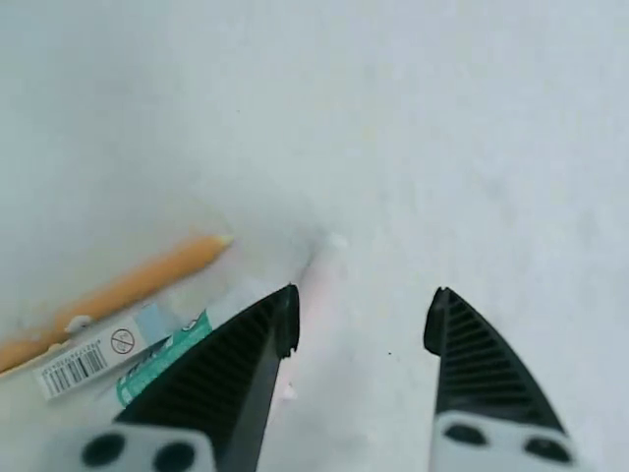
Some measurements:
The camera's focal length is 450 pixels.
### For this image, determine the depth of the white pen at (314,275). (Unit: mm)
Approx. 189 millimeters.

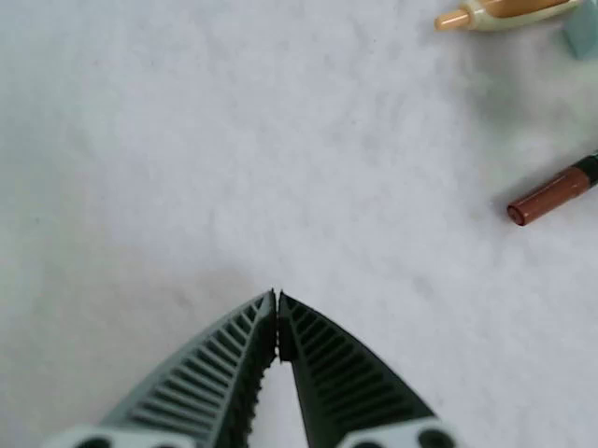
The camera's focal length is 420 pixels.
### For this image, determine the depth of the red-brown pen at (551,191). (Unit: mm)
Approx. 191 millimeters.

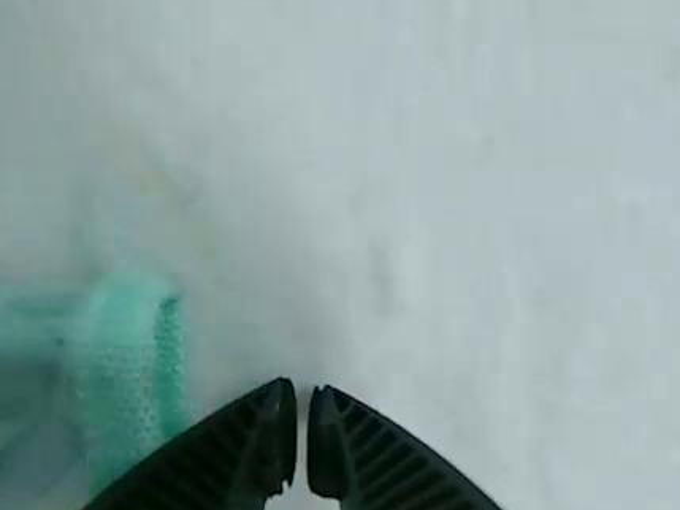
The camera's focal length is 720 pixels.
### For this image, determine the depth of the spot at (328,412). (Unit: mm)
Approx. 122 millimeters.

